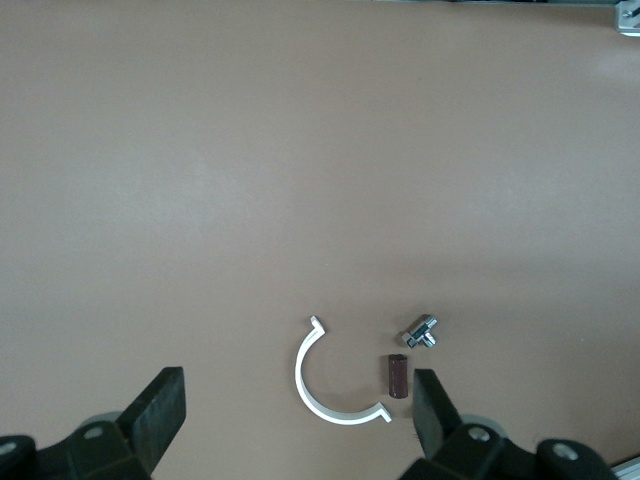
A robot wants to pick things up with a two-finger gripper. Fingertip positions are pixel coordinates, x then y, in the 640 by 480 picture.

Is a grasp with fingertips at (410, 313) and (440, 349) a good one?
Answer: Yes

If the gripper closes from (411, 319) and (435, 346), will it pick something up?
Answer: Yes

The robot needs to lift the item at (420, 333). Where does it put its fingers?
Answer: [[411, 319], [433, 348]]

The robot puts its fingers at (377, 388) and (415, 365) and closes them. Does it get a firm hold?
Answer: Yes

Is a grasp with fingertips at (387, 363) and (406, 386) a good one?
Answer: No

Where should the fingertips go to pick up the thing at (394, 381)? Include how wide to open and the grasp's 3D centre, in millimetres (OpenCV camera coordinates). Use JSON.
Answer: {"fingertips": [[382, 375], [412, 374]], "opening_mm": 48, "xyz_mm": [117, 207, 611]}

